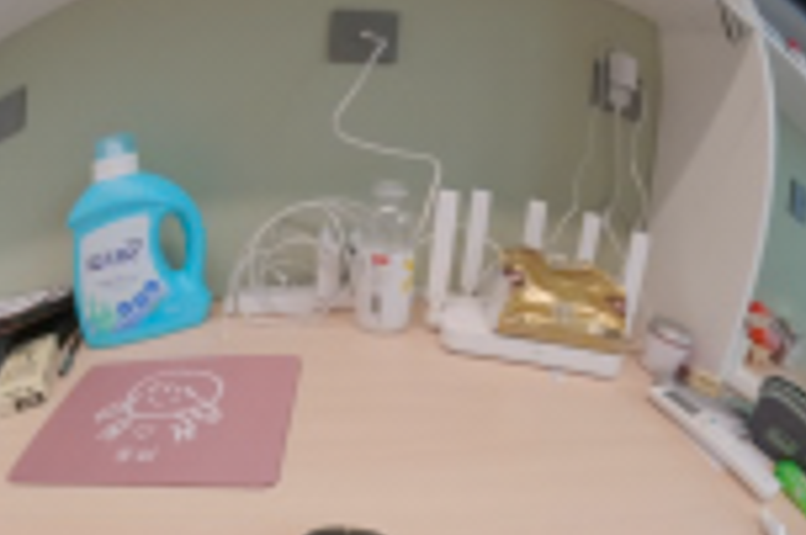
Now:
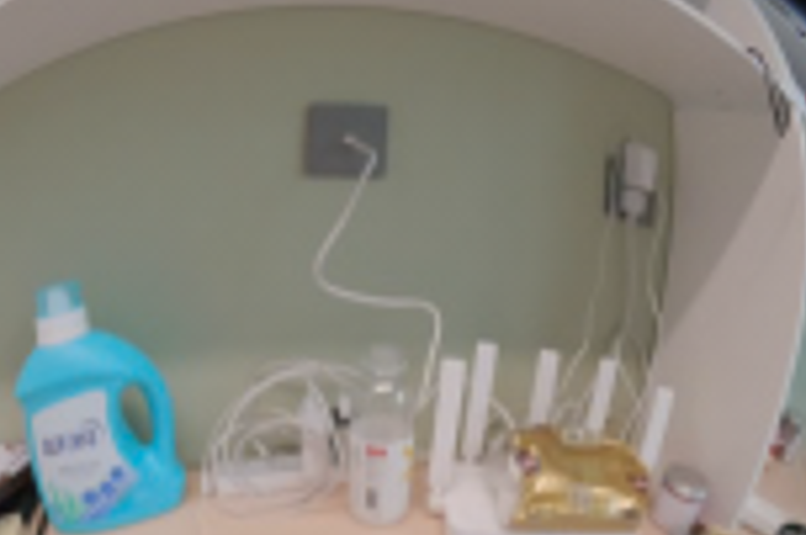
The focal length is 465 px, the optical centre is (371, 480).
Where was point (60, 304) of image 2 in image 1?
[115, 150]
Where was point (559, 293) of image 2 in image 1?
[551, 164]
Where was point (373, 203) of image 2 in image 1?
[386, 82]
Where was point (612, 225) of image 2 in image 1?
[600, 115]
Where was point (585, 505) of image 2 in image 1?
[568, 319]
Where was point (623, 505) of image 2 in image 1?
[603, 324]
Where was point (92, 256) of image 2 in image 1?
[143, 123]
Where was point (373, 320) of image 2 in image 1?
[384, 172]
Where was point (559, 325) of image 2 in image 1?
[552, 190]
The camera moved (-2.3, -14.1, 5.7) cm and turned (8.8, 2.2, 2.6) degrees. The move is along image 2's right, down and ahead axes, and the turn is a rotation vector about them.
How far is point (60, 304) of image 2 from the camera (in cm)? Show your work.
In image 1: (115, 150)
Lens distortion: too large to triangulate
Depth by eye ≈ 35.0 cm
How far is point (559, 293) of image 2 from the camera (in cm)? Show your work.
In image 1: (551, 164)
Lens distortion: too large to triangulate
Depth by eye ≈ 52.9 cm
